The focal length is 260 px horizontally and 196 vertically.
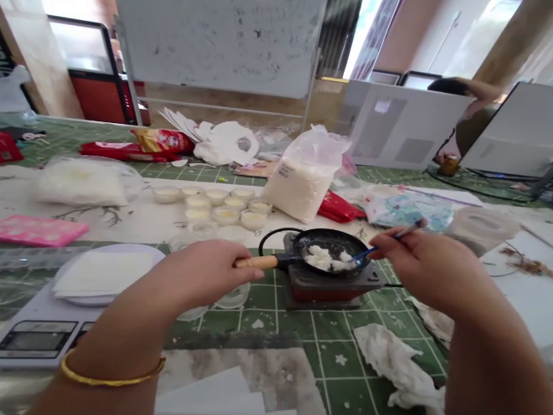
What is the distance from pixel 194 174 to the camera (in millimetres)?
743

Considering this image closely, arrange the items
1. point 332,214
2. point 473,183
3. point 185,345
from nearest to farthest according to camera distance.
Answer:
1. point 185,345
2. point 332,214
3. point 473,183

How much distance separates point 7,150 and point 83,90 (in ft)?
8.700

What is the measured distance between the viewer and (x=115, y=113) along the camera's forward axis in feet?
8.805

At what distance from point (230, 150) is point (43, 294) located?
67.8 cm

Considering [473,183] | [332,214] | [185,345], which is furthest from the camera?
[473,183]

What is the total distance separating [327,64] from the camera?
90.65 inches

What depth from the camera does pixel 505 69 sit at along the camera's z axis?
6.312 feet

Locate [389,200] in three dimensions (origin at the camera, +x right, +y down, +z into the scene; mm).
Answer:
(254, -21, 582)

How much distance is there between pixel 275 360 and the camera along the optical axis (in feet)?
0.944

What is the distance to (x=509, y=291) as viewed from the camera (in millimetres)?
430

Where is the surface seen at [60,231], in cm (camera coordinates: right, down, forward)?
(-35.8, 5.4, 44.6)

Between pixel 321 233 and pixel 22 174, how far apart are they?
70.6 cm

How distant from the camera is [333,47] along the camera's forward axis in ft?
6.992

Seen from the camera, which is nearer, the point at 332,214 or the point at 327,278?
the point at 327,278

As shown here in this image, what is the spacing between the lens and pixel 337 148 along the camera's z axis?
509 mm

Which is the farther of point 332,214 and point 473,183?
point 473,183

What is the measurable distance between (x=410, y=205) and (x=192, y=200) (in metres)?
0.458

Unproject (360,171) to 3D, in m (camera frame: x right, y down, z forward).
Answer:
(0.300, -0.167, 0.929)

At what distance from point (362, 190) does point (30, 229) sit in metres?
0.699

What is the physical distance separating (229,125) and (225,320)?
0.865m

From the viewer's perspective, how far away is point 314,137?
19.44 inches

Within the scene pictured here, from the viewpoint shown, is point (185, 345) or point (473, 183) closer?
point (185, 345)
